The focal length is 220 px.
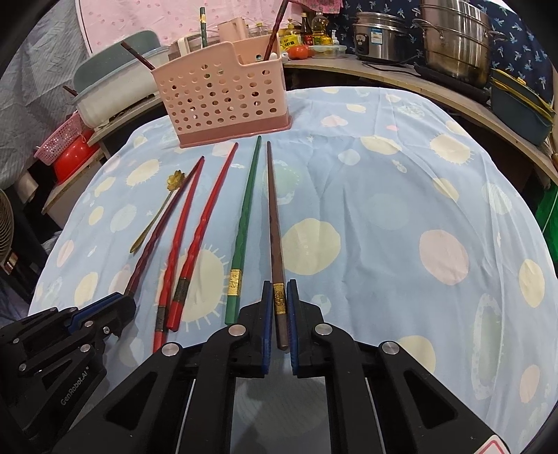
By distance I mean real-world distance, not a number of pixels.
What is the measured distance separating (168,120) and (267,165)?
370 mm

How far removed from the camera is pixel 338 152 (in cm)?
22.3

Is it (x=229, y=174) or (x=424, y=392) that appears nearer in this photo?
(x=424, y=392)

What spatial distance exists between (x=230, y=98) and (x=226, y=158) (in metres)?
0.088

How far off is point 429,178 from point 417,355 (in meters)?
0.167

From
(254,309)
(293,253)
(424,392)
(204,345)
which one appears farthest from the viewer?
(293,253)

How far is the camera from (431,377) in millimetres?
45

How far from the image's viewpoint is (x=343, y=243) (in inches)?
5.96

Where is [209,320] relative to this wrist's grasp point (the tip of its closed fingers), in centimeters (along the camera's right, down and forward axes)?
(-4.8, 2.0, 0.1)

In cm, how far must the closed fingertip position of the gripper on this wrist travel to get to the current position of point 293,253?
3.5

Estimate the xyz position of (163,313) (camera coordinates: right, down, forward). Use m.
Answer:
(-0.084, 0.056, 0.132)

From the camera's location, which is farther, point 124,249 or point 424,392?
point 124,249

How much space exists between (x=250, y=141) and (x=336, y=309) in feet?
0.786

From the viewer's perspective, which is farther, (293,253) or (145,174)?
(145,174)

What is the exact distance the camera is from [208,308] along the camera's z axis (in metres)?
0.135

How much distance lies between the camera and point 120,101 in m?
0.500

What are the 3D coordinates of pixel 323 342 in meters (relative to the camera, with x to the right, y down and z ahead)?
(0.015, 0.038, 0.069)

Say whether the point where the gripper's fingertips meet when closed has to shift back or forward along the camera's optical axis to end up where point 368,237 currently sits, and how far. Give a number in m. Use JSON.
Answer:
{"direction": "forward", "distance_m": 0.022}

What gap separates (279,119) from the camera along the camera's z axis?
0.897 ft

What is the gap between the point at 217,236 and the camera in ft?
0.575

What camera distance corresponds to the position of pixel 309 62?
0.653 m

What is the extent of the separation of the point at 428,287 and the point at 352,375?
0.334ft

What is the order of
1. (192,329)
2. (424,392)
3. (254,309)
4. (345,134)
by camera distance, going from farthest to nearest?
(345,134), (192,329), (254,309), (424,392)

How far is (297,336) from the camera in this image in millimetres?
74

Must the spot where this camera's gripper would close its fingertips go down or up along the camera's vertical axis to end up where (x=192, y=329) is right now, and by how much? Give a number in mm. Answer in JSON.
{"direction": "down", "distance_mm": 26}

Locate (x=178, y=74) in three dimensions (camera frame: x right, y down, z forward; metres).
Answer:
(-0.139, -0.220, 0.210)

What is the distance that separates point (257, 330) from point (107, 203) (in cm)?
32.4
